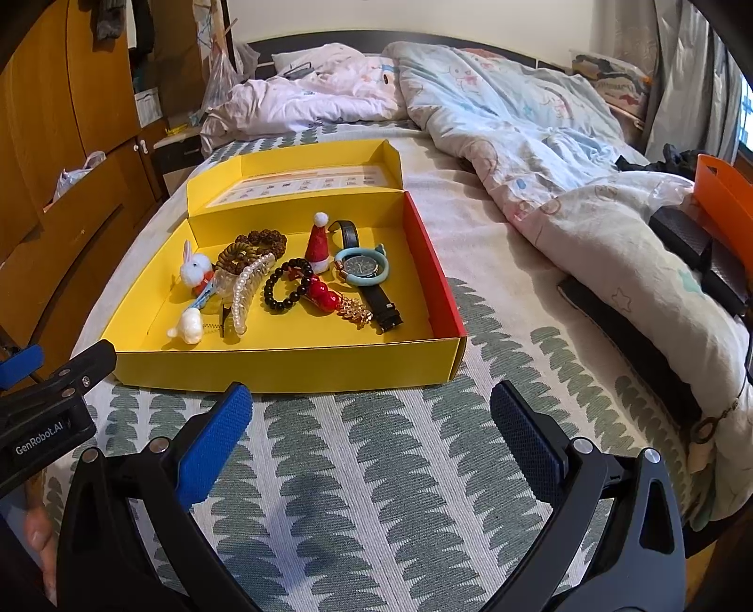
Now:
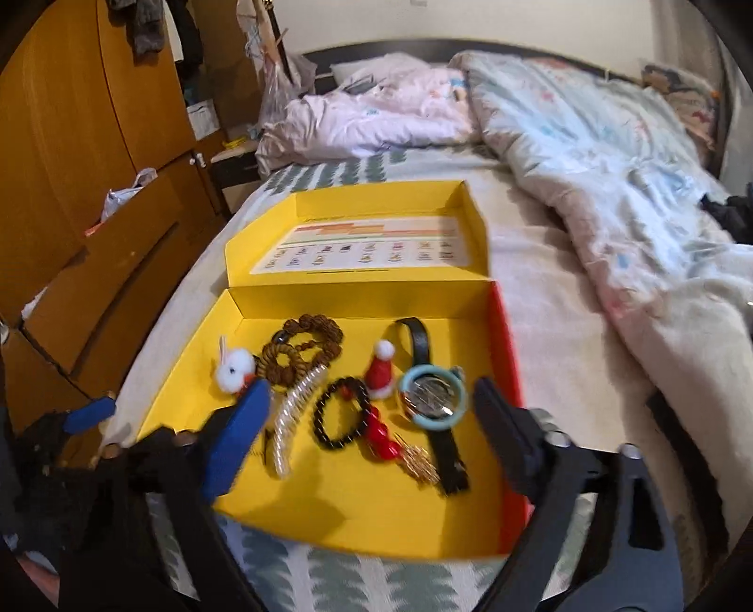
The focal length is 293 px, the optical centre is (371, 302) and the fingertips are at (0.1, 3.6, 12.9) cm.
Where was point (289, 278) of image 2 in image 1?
[240, 204]
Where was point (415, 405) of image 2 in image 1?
[348, 270]
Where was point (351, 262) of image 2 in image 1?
[292, 190]
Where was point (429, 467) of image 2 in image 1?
[365, 311]
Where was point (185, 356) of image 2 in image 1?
[149, 268]
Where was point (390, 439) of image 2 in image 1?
[330, 291]
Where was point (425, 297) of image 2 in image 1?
[352, 208]
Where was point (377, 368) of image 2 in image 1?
[315, 239]
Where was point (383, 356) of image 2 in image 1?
[319, 224]
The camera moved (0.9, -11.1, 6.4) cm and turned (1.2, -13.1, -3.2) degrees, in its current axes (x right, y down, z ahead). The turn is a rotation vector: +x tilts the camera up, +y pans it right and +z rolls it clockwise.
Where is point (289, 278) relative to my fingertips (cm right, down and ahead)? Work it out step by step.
In image 1: (240, 204)
Lens distortion: too large to triangulate
Estimated depth ≈ 34.1 cm
Right of the camera ≈ -9.9 cm
Down from the camera ≈ -2.8 cm
Offset = (right, down, depth) - fingertips = (-9.9, -2.8, 34.1) - (0.1, 3.6, 12.9) = (-10.0, -6.4, 21.2) cm
Would closing now pinch that exact spot? no
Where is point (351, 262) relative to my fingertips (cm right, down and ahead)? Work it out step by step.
In image 1: (292, 190)
Lens distortion: too large to triangulate
Estimated depth ≈ 35.2 cm
Right of the camera = (x - centre x) * depth / focal length = (351 - 371) * 35.2 / 293 = -2.4 cm
Down from the camera = (y - centre y) * depth / focal length = (262 - 302) * 35.2 / 293 = -4.8 cm
Offset = (right, down, depth) - fingertips = (-2.4, -4.8, 35.2) - (0.1, 3.6, 12.9) = (-2.5, -8.4, 22.3) cm
Would closing now pinch that exact spot? no
